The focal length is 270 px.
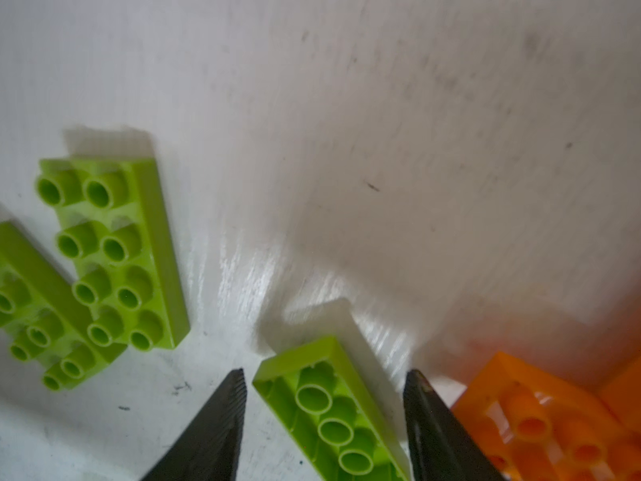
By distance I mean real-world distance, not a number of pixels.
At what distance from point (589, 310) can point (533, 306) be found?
0.02 meters

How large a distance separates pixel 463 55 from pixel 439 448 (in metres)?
0.10

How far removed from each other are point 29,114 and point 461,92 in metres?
0.13

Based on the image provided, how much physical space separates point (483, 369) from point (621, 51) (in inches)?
3.51

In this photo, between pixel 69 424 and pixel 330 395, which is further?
pixel 69 424

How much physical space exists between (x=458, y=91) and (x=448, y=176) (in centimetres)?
2.0

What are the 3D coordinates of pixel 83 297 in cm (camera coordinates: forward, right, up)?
(9.6, -8.2, -1.8)

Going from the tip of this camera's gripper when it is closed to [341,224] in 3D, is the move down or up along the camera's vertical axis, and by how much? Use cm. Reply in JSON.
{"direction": "up", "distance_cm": 5.4}

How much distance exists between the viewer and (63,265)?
4.29 inches

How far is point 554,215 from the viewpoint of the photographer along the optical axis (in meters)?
0.08

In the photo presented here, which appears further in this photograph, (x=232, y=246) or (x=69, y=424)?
(x=69, y=424)

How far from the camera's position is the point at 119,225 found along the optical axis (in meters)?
0.09

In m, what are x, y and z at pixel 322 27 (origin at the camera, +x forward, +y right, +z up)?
(0.068, 0.001, 0.051)

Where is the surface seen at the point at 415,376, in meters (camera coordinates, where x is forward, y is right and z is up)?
(0.093, 0.033, -0.044)

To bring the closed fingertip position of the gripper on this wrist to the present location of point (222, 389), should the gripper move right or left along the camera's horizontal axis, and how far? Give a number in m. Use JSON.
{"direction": "left", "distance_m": 0.034}

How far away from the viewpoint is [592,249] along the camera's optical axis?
7.7 cm

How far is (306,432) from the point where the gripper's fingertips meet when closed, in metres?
0.02

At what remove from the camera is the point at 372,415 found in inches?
3.87

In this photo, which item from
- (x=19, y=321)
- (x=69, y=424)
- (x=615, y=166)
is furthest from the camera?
(x=69, y=424)

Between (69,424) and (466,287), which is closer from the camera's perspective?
(466,287)

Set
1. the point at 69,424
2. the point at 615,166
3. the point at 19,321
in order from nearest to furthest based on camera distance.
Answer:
1. the point at 615,166
2. the point at 19,321
3. the point at 69,424

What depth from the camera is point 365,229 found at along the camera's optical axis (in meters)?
0.09

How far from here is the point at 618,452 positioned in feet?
0.24

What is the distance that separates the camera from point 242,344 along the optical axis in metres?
0.11

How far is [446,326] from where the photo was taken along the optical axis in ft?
0.31

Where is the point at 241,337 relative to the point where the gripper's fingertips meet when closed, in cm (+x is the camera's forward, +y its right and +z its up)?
(1.3, -3.4, 1.3)
